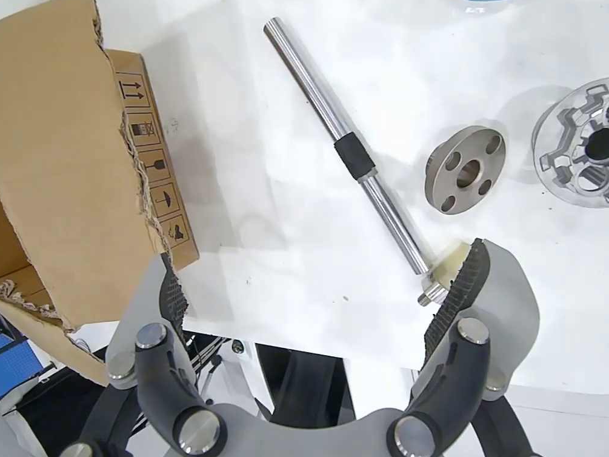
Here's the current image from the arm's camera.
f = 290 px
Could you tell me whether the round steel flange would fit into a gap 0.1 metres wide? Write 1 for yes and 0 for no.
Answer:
1
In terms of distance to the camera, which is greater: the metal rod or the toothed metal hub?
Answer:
The metal rod
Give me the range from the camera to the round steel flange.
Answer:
~0.177 metres
